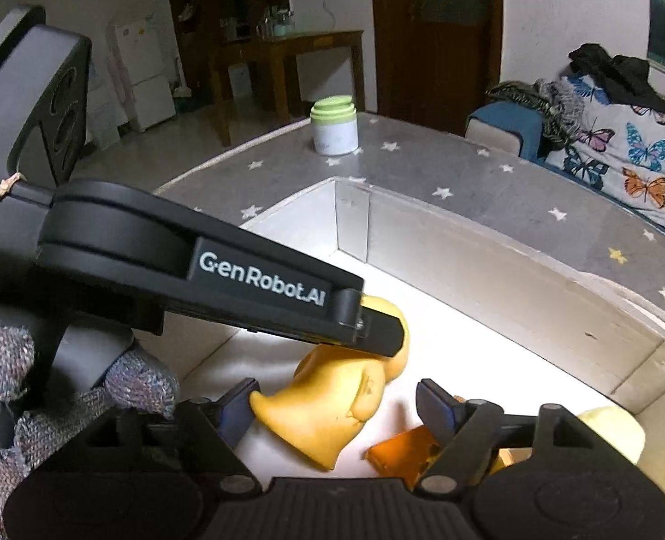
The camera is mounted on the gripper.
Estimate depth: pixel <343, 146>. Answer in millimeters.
About 445 mm from the camera.

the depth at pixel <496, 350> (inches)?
Estimated at 8.0 in.

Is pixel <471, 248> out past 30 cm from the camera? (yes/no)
no

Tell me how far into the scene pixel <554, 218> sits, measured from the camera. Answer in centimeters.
Somewhere near 31.9 cm.

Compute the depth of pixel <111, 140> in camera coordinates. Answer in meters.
3.358 m.

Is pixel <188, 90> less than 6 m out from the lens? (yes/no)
yes

